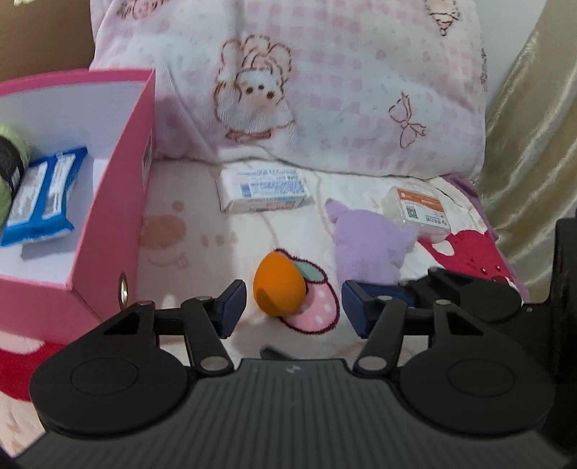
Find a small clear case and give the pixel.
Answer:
[418,213]

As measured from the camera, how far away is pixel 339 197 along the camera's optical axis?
30.7 cm

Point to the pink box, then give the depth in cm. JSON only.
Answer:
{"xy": [108, 202], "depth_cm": 11.5}

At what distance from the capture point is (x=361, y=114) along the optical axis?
0.30 m

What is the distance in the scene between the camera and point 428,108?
0.32 m

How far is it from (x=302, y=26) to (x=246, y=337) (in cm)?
30.7

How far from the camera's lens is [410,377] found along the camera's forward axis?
52 mm

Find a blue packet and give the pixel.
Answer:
(40, 195)

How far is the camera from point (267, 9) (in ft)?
0.72

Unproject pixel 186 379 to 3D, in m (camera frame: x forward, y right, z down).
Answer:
(0.052, -0.024, 0.035)

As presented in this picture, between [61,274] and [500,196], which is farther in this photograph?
[500,196]

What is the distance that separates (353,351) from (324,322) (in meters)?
0.03

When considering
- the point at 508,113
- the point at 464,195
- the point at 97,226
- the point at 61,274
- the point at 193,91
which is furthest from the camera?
the point at 508,113

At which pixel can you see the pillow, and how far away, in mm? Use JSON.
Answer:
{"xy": [325, 90], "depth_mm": 276}

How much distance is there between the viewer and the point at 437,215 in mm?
309

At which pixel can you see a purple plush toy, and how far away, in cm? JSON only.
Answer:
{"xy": [364, 245], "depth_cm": 24.2}

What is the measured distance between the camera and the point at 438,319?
75 millimetres

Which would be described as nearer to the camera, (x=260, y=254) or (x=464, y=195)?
(x=260, y=254)

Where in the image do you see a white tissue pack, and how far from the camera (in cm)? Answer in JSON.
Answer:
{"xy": [261, 189], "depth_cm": 25.3}

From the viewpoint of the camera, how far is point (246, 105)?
0.839 ft

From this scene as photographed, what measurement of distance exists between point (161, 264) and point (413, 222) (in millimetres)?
265

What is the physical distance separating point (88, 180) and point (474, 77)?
0.56 m

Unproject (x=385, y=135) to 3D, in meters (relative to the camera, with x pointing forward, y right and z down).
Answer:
(0.320, 0.120, -0.120)
